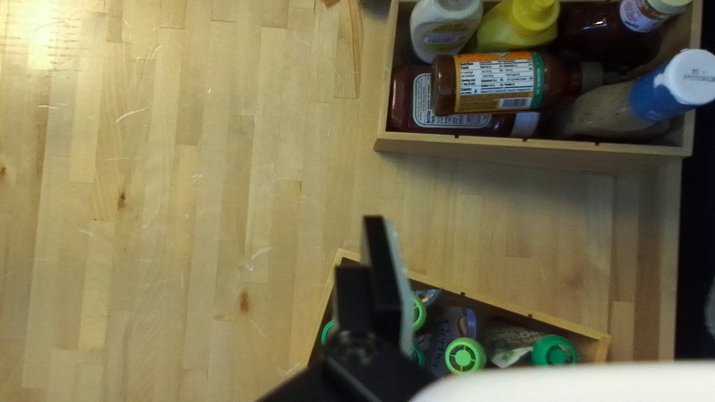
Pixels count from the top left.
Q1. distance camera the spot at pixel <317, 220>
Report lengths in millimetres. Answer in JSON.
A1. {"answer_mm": 639}

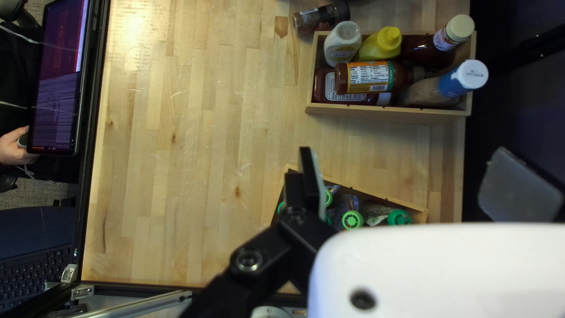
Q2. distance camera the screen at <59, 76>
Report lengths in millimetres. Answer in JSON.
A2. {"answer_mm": 676}

